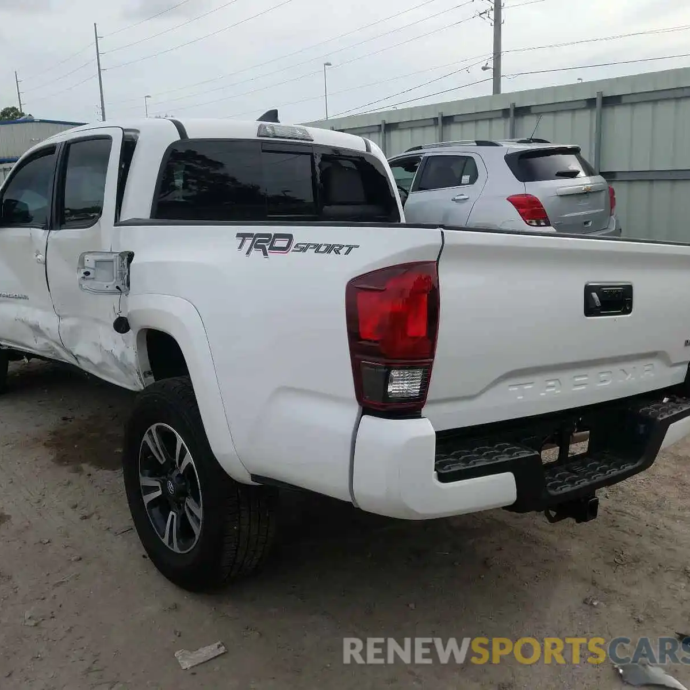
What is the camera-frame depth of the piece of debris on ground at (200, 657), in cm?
277.3
